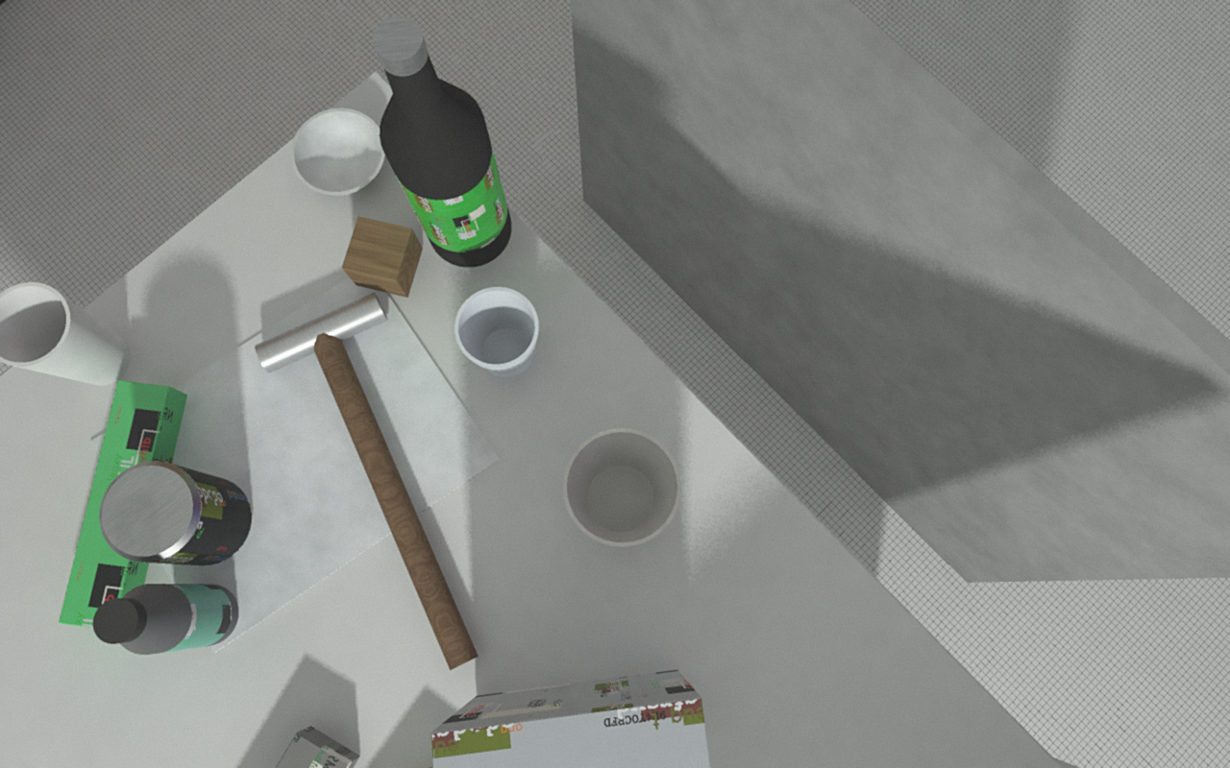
(1) What's the can's width?
Solution: 2.8 inches.
(2) what's the real distance the bottle near <167, 617> to the hammer near <375, 457>
Solution: 7.7 inches.
(3) What's the physical length of the can?
Solution: 4.6 inches.
(4) how far away is the can from the camera in this shot
Solution: 27.0 inches.
